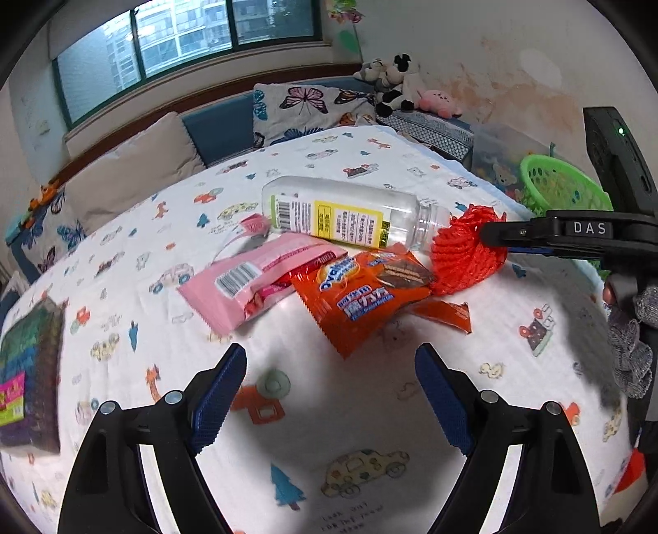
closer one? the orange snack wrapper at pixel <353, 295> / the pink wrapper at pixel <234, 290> the orange snack wrapper
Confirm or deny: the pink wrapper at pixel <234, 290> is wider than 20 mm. yes
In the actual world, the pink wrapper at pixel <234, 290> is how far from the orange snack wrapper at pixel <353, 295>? 81 mm
